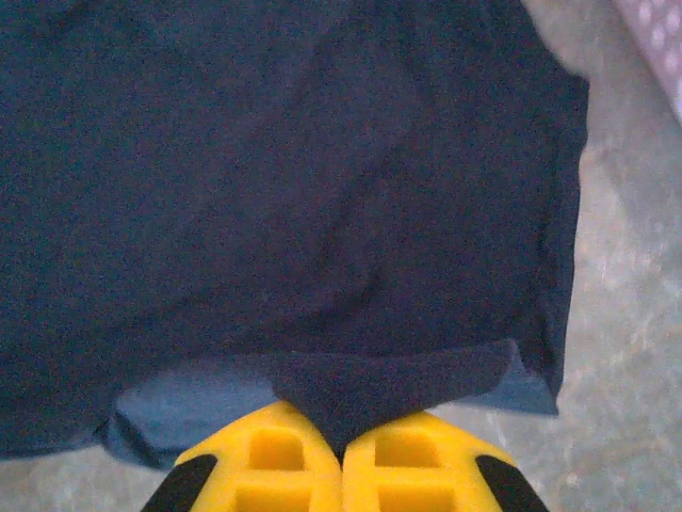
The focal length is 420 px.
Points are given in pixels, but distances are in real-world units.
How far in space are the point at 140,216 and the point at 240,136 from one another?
96mm

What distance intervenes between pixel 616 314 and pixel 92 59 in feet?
1.320

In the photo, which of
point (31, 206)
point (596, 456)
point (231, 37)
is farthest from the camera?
point (31, 206)

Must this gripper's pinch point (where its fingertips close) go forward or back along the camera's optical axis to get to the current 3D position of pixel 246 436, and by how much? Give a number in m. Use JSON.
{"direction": "back", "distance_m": 0.024}

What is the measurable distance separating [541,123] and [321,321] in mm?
179

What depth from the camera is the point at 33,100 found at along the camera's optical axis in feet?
1.079

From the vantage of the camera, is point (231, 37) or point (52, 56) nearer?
point (231, 37)

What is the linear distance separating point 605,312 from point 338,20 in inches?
9.59

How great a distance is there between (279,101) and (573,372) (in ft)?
0.814

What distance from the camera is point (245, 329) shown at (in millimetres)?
281

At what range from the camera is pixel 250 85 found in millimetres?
287

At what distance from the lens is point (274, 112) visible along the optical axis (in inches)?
11.11

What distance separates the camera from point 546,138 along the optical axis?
0.793 feet

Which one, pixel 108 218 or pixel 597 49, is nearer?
pixel 597 49

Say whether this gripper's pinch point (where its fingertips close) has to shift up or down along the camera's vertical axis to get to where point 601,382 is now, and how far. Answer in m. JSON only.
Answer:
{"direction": "down", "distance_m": 0.038}

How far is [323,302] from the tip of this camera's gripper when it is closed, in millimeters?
177

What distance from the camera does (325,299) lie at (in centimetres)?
26.9

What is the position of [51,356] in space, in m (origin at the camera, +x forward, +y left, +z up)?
(0.314, 0.224, -0.079)

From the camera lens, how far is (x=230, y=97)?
29.0cm

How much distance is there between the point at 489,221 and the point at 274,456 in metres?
0.208

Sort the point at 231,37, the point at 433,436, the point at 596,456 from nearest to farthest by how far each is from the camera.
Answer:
the point at 433,436 → the point at 596,456 → the point at 231,37

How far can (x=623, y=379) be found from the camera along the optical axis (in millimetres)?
229

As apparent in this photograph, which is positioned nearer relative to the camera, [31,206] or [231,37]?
[231,37]

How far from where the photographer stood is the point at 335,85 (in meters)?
0.273

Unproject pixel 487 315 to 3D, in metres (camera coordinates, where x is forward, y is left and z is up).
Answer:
(0.246, -0.084, -0.037)

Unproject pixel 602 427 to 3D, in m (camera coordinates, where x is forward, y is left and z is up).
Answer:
(0.231, -0.144, -0.098)

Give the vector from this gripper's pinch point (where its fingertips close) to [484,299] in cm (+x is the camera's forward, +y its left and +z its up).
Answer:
(15.4, -8.2, 0.7)
